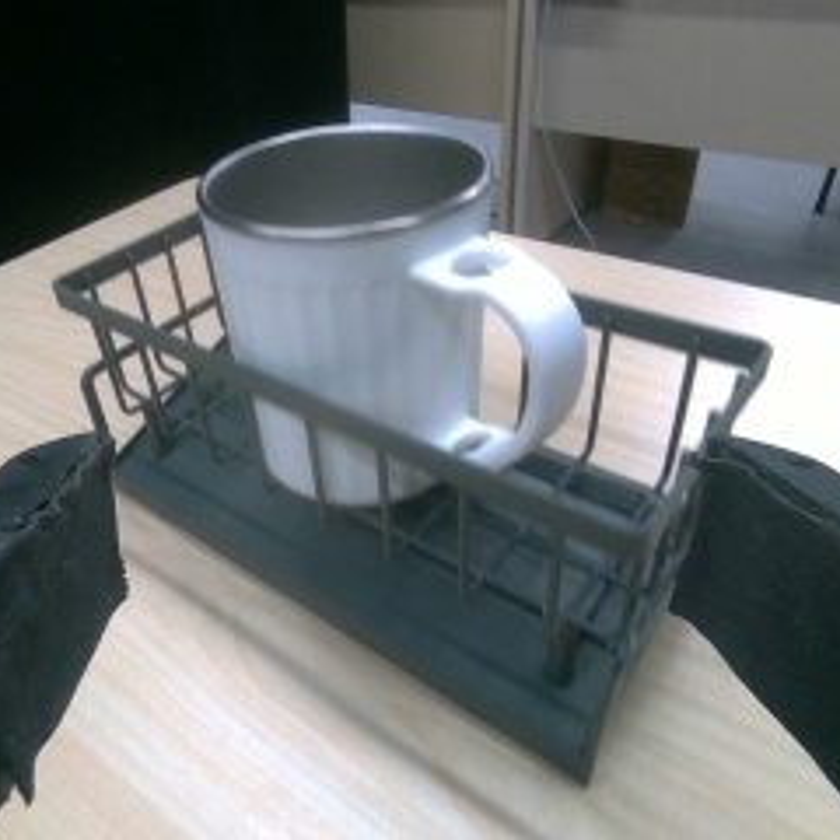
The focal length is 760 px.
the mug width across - 4.8 inches
